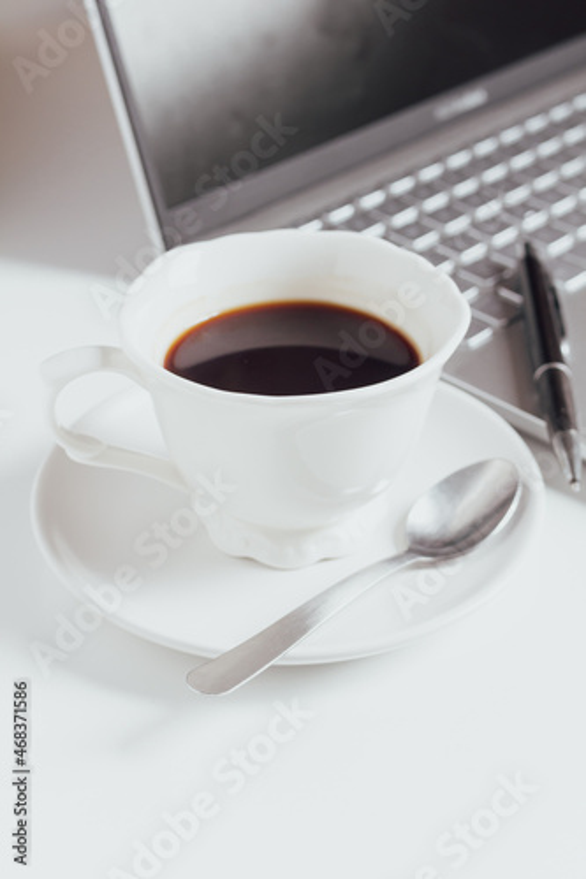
[request] Before I pick it up, is the white coffee cup wider than 7 cm?
a. No
b. Yes
[reply] b
[request] Judging by the image, how wide do you think the black pen is?
a. 4.3 cm
b. 1.1 cm
c. 2.1 cm
[reply] b
[request] Looking at this photo, what's the depth of the white saucer?
a. 46.2 cm
b. 26.0 cm
[reply] a
[request] What distance separates the spoon handle at (x=287, y=630) from the camera?
a. 61.5 cm
b. 43.6 cm
c. 86.6 cm
[reply] b
[request] Depth reading at the black pen?
a. 53.7 cm
b. 106.6 cm
[reply] a
[request] What would the white saucer measure tip to tip?
a. 6.9 cm
b. 13.9 cm
c. 3.5 cm
d. 1.7 cm
[reply] b
